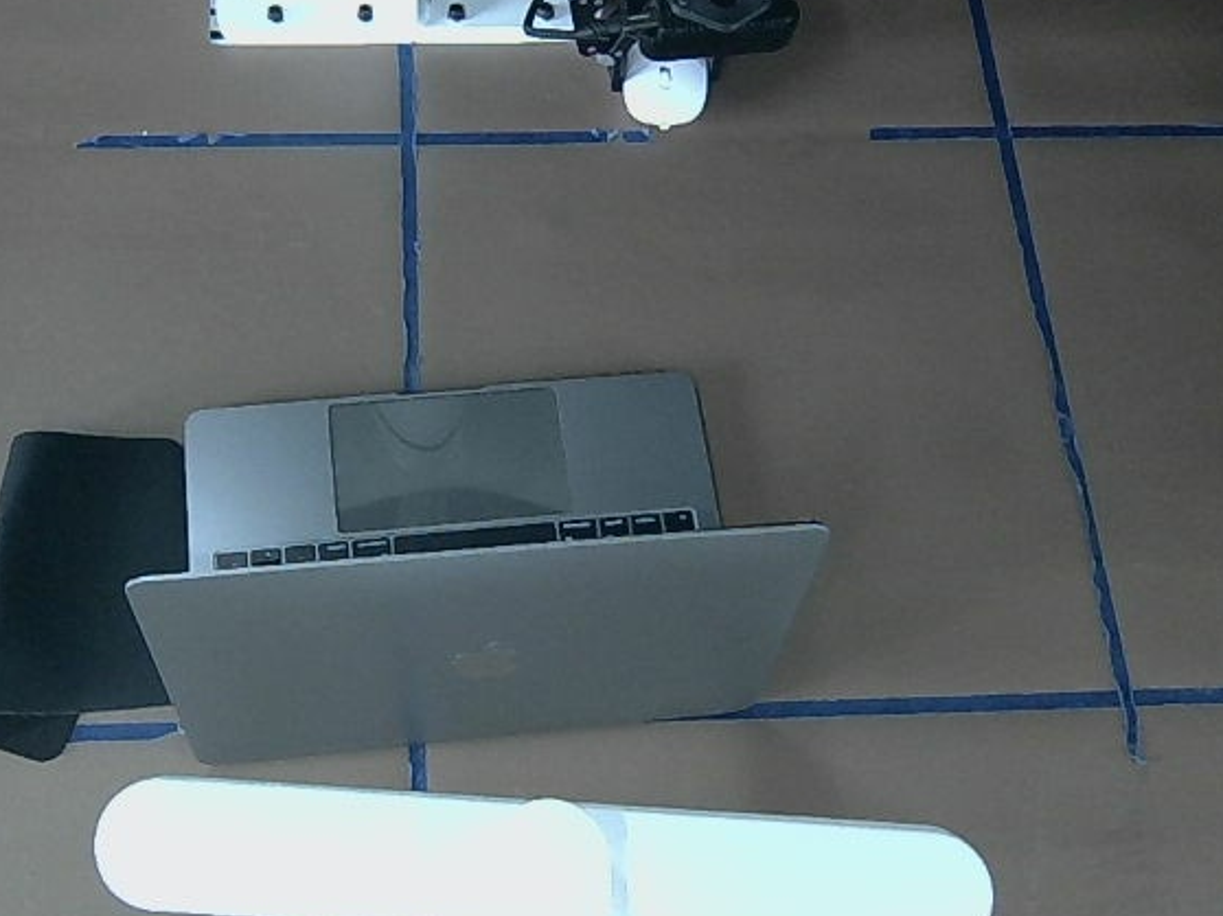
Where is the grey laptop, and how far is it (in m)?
(367, 577), 0.650 m
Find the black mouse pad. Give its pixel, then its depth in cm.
(53, 636), 83.9 cm
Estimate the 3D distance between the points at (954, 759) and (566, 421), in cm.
29.5
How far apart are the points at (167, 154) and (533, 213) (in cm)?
24.1
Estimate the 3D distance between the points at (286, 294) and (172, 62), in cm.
20.2
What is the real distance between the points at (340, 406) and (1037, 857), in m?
0.470
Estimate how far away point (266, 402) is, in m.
0.908
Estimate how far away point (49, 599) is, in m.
0.843
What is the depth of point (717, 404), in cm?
92.6
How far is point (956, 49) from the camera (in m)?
1.056
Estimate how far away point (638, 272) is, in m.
0.964
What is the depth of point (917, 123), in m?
1.022
